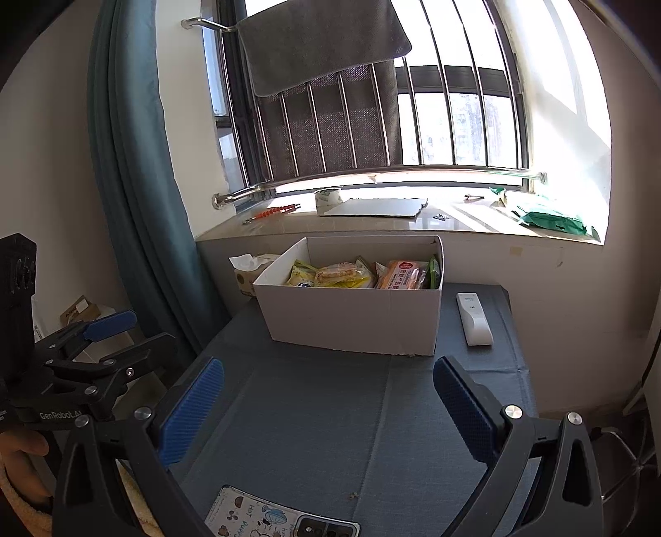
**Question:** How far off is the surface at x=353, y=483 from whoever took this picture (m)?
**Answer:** 0.213 m

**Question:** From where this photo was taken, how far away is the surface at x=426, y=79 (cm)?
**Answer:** 62.3 cm

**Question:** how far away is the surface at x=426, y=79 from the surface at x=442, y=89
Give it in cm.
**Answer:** 6.7 cm

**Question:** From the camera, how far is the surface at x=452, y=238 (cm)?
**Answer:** 47.9 cm

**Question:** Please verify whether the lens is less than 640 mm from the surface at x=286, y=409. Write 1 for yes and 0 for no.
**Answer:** 1

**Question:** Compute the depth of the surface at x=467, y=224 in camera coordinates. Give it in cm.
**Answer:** 49.6 cm

